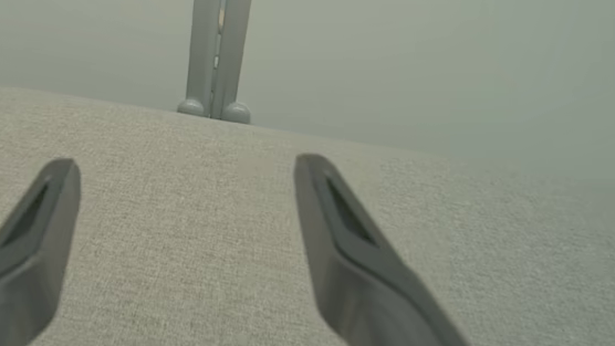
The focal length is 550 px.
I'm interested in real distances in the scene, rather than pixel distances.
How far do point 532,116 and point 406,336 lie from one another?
78.0 cm

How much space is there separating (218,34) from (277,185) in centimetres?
40.8

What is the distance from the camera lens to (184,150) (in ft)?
1.30

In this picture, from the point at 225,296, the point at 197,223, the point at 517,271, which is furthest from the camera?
the point at 517,271

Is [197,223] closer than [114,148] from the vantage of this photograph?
Yes

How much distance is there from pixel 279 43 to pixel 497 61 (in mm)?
272

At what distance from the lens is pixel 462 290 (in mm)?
332

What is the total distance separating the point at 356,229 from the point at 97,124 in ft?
1.17

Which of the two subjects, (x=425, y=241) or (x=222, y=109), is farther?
(x=222, y=109)

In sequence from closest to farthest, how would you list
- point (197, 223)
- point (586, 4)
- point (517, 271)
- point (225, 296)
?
1. point (225, 296)
2. point (197, 223)
3. point (517, 271)
4. point (586, 4)

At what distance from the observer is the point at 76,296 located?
0.25 m

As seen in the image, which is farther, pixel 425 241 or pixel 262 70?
pixel 262 70

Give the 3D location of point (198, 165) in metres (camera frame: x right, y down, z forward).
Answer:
(-0.076, -0.005, 0.382)

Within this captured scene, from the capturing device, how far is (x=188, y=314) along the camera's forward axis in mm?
263

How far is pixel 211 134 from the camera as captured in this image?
0.43 m

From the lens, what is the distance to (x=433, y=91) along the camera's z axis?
0.78 meters

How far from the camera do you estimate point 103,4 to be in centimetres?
69.0

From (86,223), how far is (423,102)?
574 mm

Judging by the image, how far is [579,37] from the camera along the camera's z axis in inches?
29.38

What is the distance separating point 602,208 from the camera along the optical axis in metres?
0.46

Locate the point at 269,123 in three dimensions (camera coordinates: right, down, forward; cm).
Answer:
(-5.4, -7.1, 80.0)

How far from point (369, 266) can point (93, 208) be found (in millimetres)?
262

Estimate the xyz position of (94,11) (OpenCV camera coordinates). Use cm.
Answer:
(-28.5, -22.1, 69.4)
